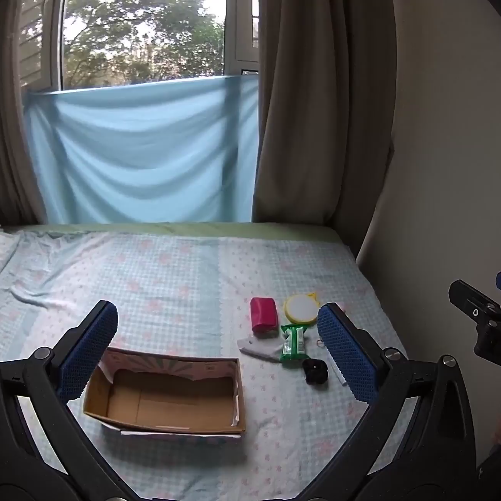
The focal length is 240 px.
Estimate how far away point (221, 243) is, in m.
0.913
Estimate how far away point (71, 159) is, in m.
1.055
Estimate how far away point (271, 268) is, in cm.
80.7
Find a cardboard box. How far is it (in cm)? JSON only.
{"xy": [138, 394], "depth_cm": 44.8}
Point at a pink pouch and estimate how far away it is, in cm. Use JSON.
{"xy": [264, 317], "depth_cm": 60.2}
